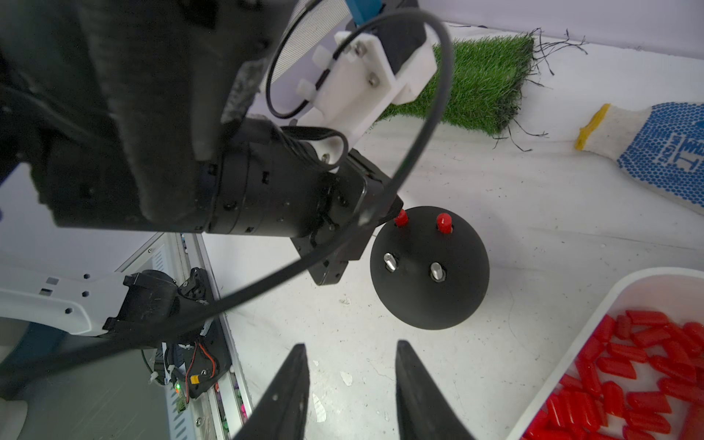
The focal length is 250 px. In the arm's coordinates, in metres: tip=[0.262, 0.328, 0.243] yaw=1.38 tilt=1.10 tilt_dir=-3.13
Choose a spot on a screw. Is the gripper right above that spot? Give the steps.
Screw: pixel (389, 260)
Where the gripper would land: (423, 381)
Error right in the image ≈ -0.002 m
Error up in the image ≈ 0.082 m
Image right, in the arm's axes = (cos(yaw), sin(yaw)) = (cos(1.38), sin(1.38)) = (0.190, 0.982)
Image up, in the arm's axes = (-sin(yaw), cos(yaw)) = (-0.982, 0.190)
Move = error right · image right + error up · image up = -0.002 · (0.190, 0.982) + 0.082 · (-0.982, 0.190) = (-0.081, 0.014) m
New position = tip + move = (0.262, 0.328) + (-0.081, 0.014) = (0.181, 0.342) m
Distance to move = √((-0.081)² + 0.014²) = 0.082 m
Lined up (within 0.02 m)? 0.082 ≥ 0.02, so no
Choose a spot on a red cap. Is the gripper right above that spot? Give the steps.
Red cap: pixel (443, 219)
Where the gripper would land: (423, 381)
Error right in the image ≈ 0.049 m
Error up in the image ≈ 0.104 m
Image right, in the arm's axes = (cos(yaw), sin(yaw)) = (cos(1.38), sin(1.38)) = (0.190, 0.982)
Image up, in the arm's axes = (-sin(yaw), cos(yaw)) = (-0.982, 0.190)
Move = error right · image right + error up · image up = 0.049 · (0.190, 0.982) + 0.104 · (-0.982, 0.190) = (-0.093, 0.068) m
New position = tip + move = (0.262, 0.328) + (-0.093, 0.068) = (0.169, 0.396) m
Distance to move = √((-0.093)² + 0.068²) = 0.115 m
Lined up (within 0.02 m)? 0.115 ≥ 0.02, so no
